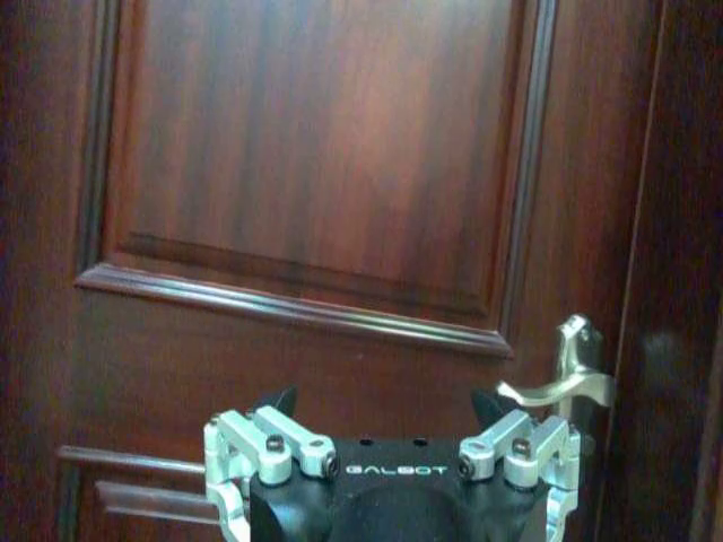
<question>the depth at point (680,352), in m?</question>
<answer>0.325 meters</answer>
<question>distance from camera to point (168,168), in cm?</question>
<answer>35.3 centimeters</answer>
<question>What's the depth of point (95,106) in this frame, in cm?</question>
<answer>34.5 centimeters</answer>
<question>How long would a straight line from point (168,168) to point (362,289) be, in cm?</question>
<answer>20.8 centimeters</answer>
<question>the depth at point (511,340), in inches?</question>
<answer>15.1 inches</answer>
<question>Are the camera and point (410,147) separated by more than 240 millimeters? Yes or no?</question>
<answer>Yes</answer>
